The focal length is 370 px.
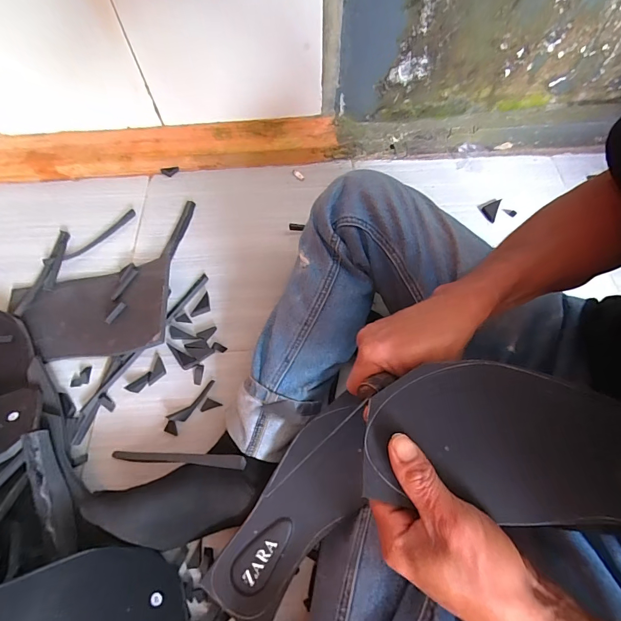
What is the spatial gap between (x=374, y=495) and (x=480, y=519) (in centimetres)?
6.3

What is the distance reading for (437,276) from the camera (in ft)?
1.368

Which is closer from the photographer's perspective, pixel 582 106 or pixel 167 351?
pixel 167 351

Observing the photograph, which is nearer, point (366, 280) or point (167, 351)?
point (366, 280)

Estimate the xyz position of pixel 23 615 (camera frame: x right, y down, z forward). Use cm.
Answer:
(-24.7, 26.2, 31.6)

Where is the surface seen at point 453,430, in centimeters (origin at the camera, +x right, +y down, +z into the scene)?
(9.7, 8.2, 25.0)

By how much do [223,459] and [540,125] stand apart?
32.16 inches

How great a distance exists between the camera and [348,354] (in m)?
0.464

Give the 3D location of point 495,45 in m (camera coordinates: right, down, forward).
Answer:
(0.312, -0.445, 0.618)

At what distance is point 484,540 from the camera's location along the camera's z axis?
202mm

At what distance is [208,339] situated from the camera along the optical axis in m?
0.556

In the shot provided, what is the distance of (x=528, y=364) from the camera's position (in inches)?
15.34

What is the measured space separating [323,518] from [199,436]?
0.646 ft

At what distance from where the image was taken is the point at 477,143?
0.724 metres

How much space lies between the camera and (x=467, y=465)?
0.791 ft

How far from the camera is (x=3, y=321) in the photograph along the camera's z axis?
545mm

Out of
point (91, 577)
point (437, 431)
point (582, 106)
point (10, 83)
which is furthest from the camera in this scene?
point (582, 106)

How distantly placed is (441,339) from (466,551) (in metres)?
0.135

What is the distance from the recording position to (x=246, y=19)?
646mm

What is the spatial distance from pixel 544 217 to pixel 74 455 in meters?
0.602

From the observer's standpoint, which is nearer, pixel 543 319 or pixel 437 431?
pixel 437 431

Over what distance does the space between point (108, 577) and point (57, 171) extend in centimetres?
69.2

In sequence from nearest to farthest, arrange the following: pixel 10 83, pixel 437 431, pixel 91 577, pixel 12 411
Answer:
pixel 437 431 → pixel 91 577 → pixel 12 411 → pixel 10 83
